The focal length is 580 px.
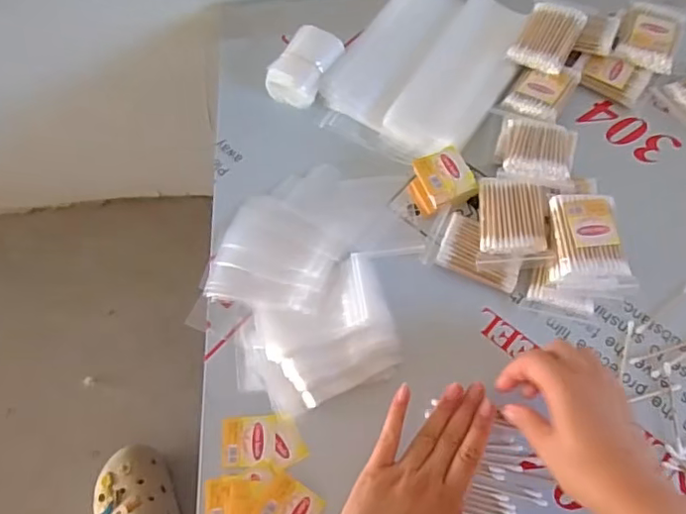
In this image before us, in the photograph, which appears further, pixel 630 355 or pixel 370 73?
pixel 370 73

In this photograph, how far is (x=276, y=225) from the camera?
0.542 meters

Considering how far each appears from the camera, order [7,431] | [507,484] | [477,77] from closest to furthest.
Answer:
[507,484]
[477,77]
[7,431]

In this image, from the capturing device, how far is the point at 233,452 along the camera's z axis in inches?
18.81

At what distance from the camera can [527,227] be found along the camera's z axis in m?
0.503

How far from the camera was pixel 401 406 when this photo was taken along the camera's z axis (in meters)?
0.454

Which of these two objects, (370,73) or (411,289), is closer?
(411,289)

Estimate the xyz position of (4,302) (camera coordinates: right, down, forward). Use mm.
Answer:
(-600, 79, 1043)

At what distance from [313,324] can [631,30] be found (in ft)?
1.445

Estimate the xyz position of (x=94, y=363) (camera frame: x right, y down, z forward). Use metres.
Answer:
(-0.435, 0.187, 1.032)

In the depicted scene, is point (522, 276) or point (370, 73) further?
point (370, 73)

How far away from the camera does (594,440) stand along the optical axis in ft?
1.218

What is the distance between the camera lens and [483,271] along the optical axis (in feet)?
1.657

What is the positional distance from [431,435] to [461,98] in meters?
0.331

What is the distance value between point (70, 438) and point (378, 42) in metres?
0.830

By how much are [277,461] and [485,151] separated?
1.130ft

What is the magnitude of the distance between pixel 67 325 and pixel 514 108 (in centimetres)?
84.4

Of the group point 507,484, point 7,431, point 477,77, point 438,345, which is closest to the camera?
point 507,484

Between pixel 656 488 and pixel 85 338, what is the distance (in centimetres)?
93.5

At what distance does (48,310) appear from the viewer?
1.038 metres

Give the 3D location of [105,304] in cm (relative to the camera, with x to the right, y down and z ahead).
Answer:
(-41.9, 8.3, 103.5)

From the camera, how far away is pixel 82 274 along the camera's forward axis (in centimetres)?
105.1

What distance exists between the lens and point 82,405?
3.332 feet
